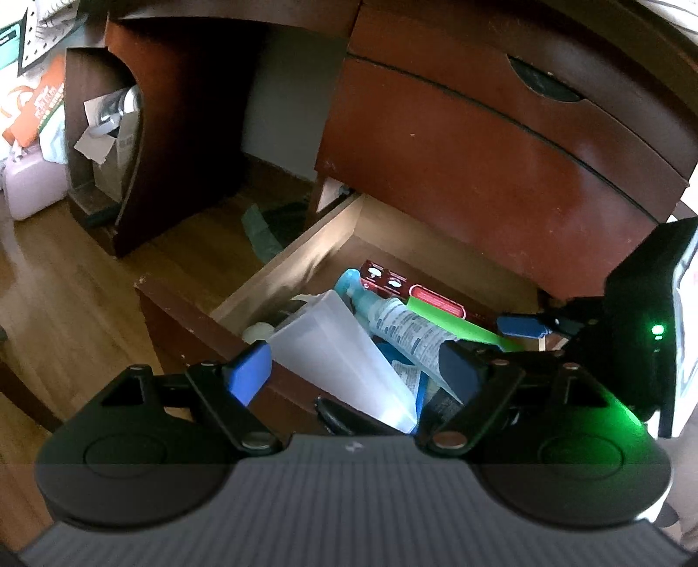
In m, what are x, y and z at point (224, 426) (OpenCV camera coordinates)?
(-0.029, 0.034, 0.066)

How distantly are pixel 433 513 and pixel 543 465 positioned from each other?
0.084 ft

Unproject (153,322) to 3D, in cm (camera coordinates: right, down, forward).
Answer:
(-13.0, 2.8, 18.5)

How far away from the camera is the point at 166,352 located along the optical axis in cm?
20.5

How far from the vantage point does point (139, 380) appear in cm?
7.8

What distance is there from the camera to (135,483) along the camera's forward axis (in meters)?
0.042

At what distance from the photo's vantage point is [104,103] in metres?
0.611

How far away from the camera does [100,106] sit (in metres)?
0.609

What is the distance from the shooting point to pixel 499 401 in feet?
0.244

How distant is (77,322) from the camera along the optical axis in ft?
1.746

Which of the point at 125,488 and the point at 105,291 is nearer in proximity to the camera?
the point at 125,488

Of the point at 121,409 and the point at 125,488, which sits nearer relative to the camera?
the point at 125,488

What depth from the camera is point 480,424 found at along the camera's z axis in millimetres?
66

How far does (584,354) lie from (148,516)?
0.648 ft

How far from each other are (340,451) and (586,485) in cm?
5.1

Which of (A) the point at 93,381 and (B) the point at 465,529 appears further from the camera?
(A) the point at 93,381

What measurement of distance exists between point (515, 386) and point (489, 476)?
0.040 meters
